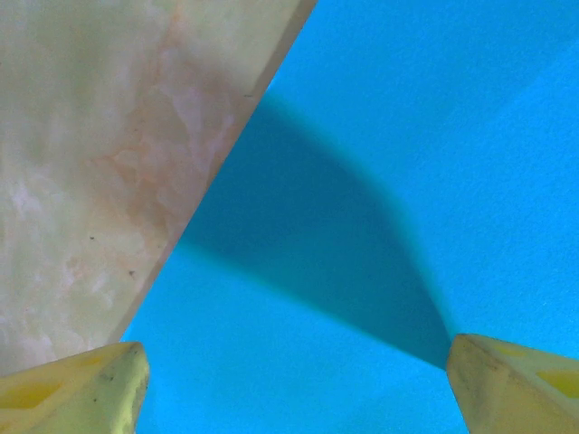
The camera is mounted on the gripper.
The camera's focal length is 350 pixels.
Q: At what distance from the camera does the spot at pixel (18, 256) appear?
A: 6.2 inches
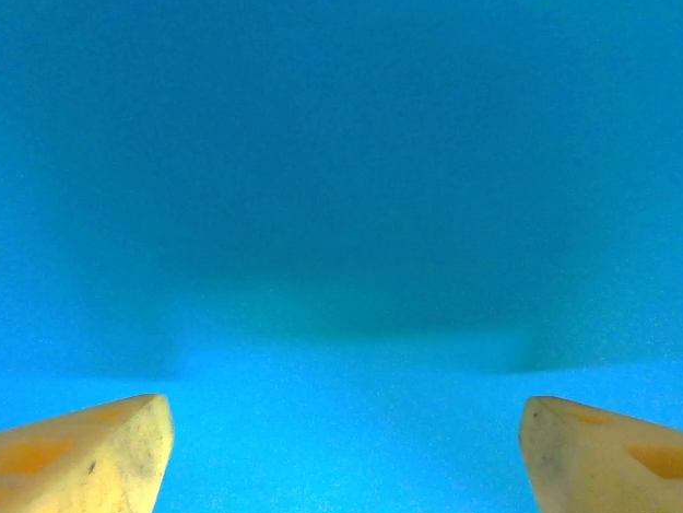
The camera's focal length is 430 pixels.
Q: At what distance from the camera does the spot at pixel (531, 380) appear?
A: 4.2 inches
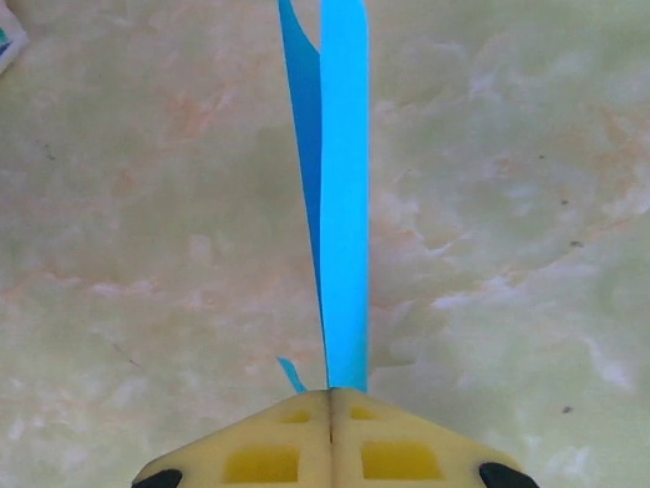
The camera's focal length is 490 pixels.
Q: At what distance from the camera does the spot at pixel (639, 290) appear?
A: 8.2 inches
